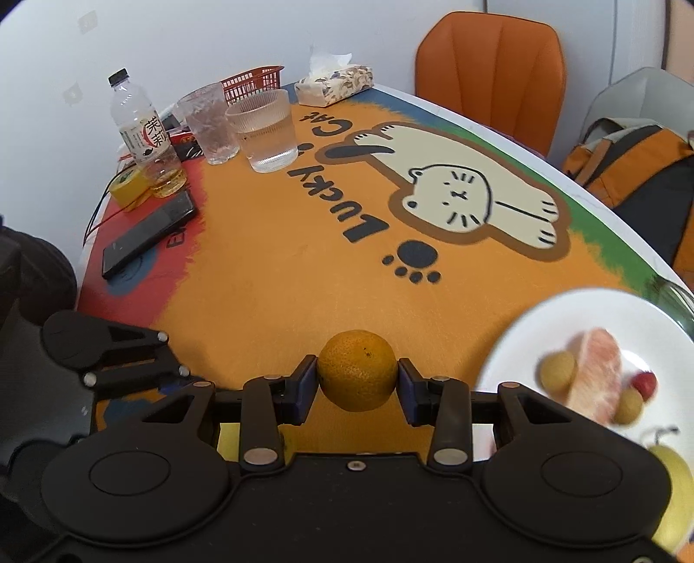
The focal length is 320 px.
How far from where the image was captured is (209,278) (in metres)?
0.303

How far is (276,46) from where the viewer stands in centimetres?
64.9

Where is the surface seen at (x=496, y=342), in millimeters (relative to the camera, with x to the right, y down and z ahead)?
(101, 41, 216)

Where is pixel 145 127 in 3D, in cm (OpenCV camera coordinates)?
(-30.3, -22.8, 35.0)

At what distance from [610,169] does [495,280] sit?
0.402 m

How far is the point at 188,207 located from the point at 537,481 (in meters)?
0.439

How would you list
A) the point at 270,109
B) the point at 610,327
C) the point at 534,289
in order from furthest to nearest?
the point at 270,109, the point at 534,289, the point at 610,327

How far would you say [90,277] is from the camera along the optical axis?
1.161 feet

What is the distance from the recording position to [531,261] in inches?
10.06

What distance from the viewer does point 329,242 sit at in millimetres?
306

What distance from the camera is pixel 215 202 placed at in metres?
0.393

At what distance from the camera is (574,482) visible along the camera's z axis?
1.61 inches

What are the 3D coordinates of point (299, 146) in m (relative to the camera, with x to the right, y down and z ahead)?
(-0.086, -0.211, 0.452)

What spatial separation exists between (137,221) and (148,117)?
16.3 cm

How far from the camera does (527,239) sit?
10.70 inches

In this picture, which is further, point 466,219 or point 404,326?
point 466,219

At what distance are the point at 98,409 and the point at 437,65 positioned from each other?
112.1 cm

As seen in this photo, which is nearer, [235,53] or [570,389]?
[570,389]

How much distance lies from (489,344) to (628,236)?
8.80 inches

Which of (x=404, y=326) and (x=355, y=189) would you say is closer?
(x=404, y=326)

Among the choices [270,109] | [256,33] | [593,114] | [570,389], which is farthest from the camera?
[256,33]

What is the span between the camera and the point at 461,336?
0.737ft

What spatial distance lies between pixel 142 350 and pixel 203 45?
2.549 ft
